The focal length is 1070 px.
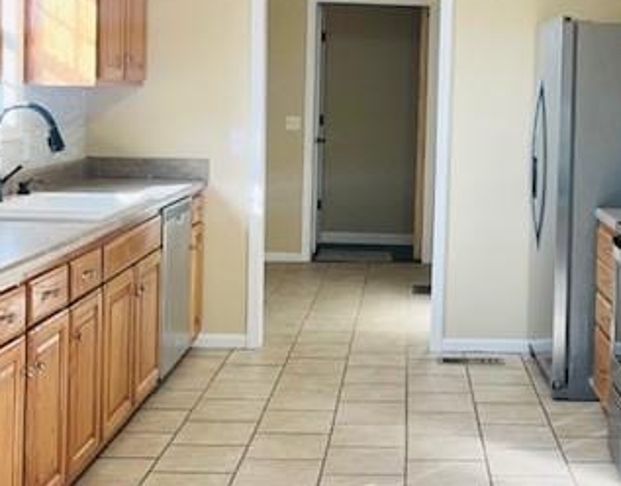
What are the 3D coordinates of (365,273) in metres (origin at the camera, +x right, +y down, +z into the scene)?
(0.41, 0.22, 7.97)

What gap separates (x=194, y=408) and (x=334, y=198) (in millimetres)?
5005

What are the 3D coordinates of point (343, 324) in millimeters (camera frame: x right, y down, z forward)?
(196, 470, 6232)

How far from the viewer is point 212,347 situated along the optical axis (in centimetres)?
560

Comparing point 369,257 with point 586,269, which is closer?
point 586,269

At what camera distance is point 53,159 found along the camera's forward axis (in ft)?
16.6

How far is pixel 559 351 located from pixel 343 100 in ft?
16.3

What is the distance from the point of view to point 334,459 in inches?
156

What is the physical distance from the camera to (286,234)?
333 inches

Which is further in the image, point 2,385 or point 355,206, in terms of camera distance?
point 355,206

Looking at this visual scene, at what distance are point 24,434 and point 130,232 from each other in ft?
3.93

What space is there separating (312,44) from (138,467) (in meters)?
4.98

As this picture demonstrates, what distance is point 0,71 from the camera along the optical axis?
3.51m

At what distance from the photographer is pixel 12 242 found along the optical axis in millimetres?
3195

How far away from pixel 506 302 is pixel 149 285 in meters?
1.97

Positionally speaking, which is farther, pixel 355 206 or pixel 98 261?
pixel 355 206

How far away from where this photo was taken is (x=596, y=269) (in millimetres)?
4516

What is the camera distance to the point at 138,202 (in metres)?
4.30

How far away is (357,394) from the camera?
4.80m

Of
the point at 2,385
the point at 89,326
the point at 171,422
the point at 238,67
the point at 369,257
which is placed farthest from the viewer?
the point at 369,257

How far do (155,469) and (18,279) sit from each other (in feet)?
3.93

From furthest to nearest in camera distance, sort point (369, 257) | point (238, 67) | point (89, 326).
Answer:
point (369, 257)
point (238, 67)
point (89, 326)

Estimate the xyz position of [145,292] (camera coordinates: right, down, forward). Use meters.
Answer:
(-0.66, 0.20, 4.38)
